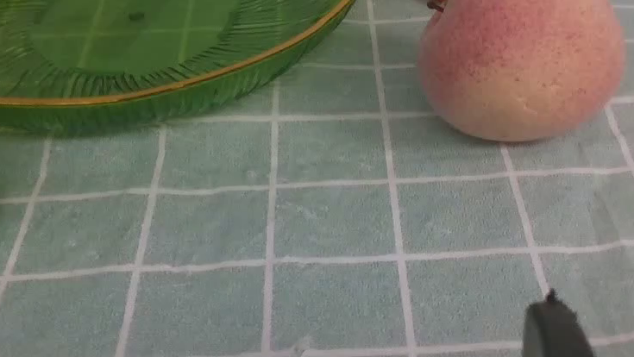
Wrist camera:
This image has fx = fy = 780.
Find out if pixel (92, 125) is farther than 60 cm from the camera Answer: No.
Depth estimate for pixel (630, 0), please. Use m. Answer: 0.402 m, roughly.
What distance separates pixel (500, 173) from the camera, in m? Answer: I'd estimate 0.313 m.
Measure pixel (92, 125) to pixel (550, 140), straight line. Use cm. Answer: Close to 19.0 cm.
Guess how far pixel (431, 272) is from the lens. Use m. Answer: 0.279 m from the camera.
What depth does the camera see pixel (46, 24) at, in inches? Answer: I'd say 16.2 in.
